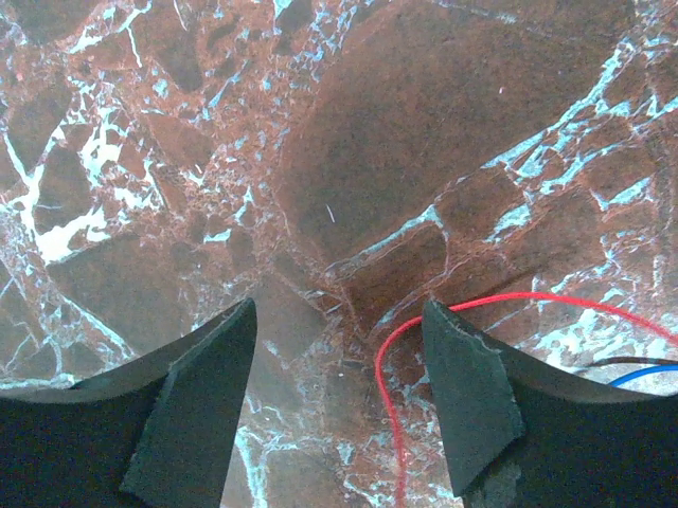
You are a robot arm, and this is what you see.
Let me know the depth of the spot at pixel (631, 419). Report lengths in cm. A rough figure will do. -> around 4 cm
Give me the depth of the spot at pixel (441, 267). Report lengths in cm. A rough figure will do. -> around 15 cm
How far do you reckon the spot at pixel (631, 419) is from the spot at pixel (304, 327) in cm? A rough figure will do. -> around 14 cm
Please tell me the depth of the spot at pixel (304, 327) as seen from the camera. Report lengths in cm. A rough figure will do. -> around 17 cm
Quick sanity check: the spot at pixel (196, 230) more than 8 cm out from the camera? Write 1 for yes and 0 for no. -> 1
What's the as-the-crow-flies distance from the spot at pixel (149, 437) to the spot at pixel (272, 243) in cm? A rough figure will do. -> around 11 cm
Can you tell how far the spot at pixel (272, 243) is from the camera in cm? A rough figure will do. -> around 17 cm
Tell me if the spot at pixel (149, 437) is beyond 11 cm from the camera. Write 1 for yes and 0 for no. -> 0
